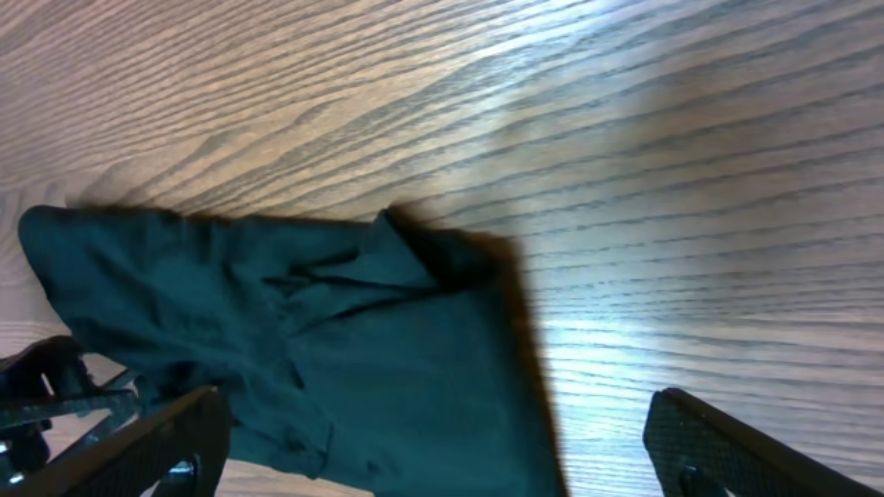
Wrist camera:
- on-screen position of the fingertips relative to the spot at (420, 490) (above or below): above
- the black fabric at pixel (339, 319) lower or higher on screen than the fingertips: higher
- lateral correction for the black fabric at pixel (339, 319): left
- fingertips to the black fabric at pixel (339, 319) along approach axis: 12.1 cm
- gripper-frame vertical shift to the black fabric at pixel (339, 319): 5.8 cm down
